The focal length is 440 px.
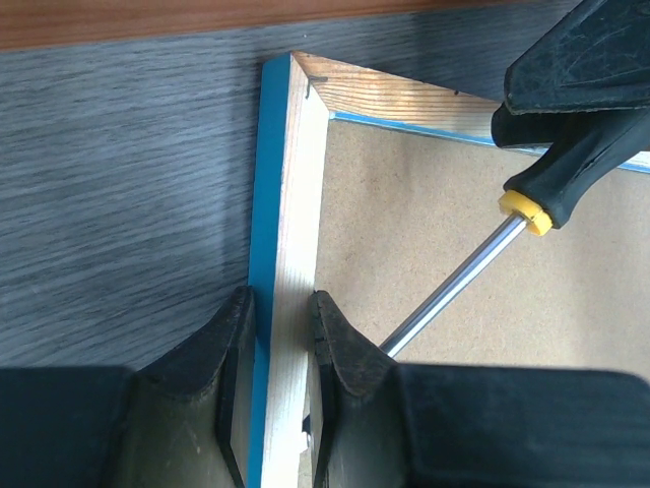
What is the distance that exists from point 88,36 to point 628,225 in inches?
11.14

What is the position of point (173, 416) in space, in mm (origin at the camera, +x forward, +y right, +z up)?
(50, -18, -20)

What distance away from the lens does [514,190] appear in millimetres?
139

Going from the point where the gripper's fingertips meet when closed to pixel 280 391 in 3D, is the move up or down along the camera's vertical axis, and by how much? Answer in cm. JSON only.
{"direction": "down", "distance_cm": 3.0}

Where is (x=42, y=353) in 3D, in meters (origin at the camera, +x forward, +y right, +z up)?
(0.118, -0.081, -0.031)

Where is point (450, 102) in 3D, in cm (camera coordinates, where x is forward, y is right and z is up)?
(16.4, 4.5, 5.2)

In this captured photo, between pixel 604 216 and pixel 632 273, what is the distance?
5.1 centimetres

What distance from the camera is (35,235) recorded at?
0.113 metres

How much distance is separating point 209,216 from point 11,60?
0.067 meters

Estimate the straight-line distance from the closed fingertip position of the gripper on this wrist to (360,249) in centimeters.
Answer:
3.6

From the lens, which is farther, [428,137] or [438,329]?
[438,329]

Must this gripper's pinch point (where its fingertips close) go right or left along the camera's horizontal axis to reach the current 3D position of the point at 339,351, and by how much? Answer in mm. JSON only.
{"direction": "right", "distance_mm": 19}

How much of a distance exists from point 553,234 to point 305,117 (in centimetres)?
15.5

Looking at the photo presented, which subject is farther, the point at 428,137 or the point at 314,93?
the point at 428,137

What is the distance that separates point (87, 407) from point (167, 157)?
0.107 meters

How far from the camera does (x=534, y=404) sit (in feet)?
0.112

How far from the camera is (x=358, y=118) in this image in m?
0.149

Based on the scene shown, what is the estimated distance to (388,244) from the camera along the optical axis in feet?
0.560

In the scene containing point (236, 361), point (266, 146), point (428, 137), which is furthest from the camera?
point (428, 137)

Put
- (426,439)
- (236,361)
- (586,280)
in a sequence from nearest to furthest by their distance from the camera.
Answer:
(426,439)
(236,361)
(586,280)

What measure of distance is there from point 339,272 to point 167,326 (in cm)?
6.3

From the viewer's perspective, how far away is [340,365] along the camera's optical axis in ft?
0.273

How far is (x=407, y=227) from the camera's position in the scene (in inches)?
6.89

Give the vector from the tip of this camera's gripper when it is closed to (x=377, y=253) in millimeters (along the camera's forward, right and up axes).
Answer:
(20, 35, 15)

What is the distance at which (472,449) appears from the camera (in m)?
0.032

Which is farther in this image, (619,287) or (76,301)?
(619,287)

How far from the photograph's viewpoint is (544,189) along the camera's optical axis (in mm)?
134
